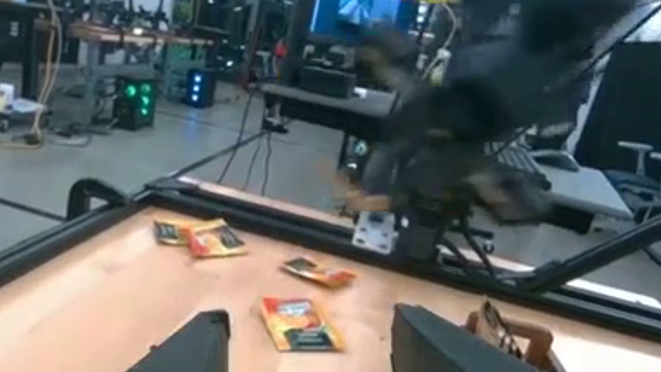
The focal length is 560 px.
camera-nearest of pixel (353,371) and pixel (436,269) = Pixel (353,371)
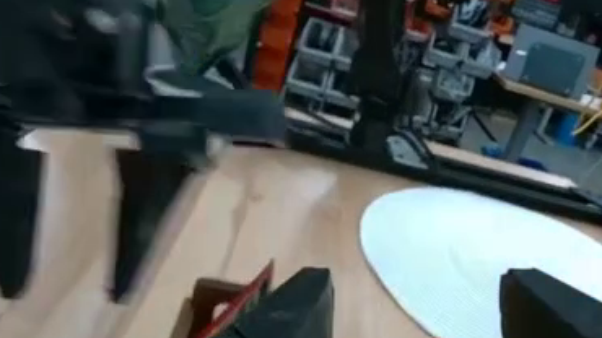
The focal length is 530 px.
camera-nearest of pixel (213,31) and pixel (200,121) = Pixel (200,121)
